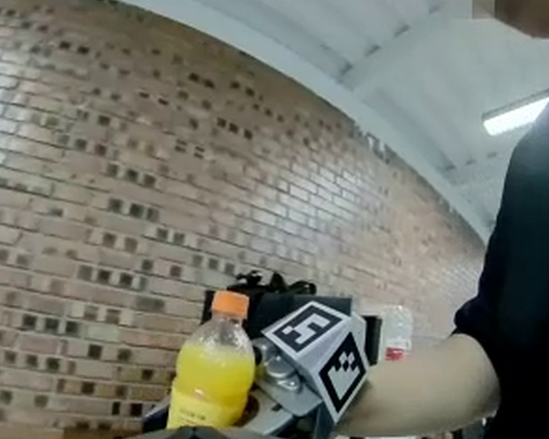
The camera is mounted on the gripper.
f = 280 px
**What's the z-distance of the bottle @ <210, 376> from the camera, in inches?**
About 7.0 in.

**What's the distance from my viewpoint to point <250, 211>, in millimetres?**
It's about 1229 mm away.

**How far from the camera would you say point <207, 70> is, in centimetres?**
I'd say 129.7 cm.

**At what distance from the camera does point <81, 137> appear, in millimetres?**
Maybe 852 mm.

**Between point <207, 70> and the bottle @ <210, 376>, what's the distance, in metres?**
Roughly 1.417 m.

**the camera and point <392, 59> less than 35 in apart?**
No.

